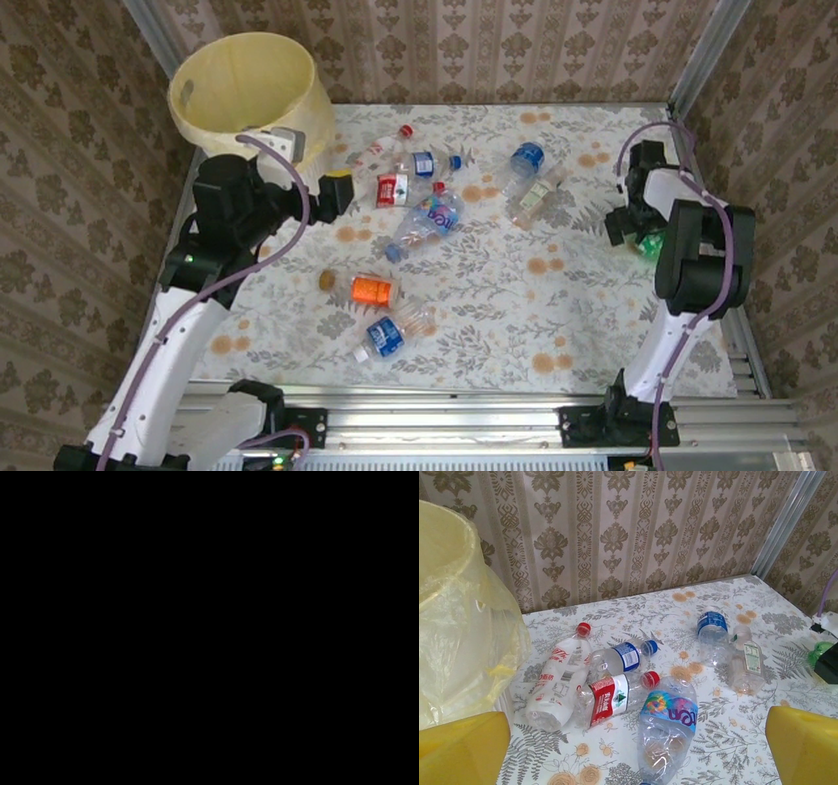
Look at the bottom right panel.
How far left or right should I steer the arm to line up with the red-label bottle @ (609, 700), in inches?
1.4in to the left

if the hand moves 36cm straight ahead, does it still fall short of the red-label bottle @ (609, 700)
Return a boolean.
false

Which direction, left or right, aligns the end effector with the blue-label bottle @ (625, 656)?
left

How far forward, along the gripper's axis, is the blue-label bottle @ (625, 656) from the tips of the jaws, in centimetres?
32.6cm

